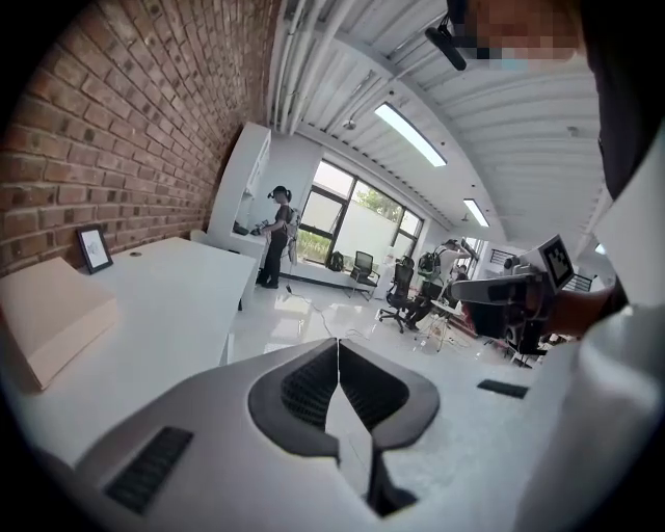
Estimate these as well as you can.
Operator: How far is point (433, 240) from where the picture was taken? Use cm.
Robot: 522.3 cm.
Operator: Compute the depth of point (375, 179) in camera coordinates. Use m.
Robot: 3.703 m.
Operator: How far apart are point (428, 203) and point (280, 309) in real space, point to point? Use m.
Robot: 5.326 m.
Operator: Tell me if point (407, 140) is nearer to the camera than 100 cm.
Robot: No.
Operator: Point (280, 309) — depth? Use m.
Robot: 2.028 m.
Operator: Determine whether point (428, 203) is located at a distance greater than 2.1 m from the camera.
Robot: Yes.
